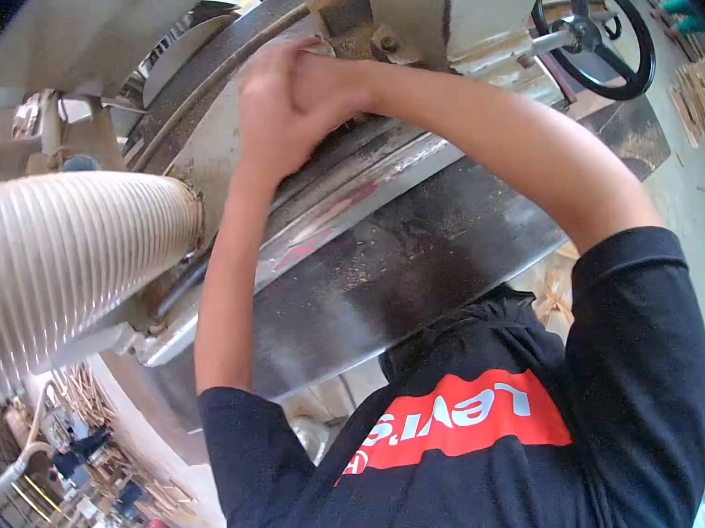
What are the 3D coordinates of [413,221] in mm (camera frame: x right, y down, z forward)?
(106, -75, 484)

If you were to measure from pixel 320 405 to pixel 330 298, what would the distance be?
134.8 cm

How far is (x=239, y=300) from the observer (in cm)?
26.9

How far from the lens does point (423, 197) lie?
0.471 m

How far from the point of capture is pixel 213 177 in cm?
32.6

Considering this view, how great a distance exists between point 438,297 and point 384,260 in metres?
0.122

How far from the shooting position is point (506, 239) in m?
0.454

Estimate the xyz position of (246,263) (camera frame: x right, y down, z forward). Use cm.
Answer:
(-10.6, -0.1, 27.0)

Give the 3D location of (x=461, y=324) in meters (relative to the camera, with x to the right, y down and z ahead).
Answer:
(0.177, 0.097, 0.427)

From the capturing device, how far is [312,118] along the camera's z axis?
0.720 feet

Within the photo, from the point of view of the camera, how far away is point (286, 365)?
57.6 centimetres

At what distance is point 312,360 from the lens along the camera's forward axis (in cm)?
56.6

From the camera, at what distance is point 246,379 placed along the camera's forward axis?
278 millimetres

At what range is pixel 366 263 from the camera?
1.674 ft
